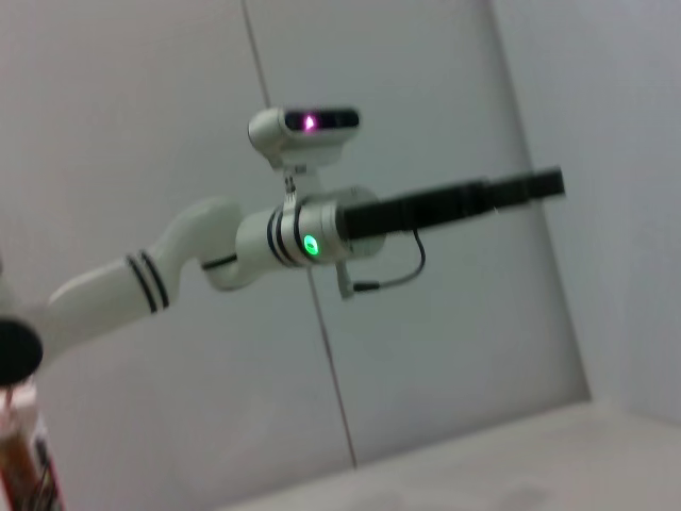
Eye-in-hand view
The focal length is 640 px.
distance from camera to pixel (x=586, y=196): 0.888 m.
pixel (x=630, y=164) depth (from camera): 0.804 m.
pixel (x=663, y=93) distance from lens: 0.741 m.
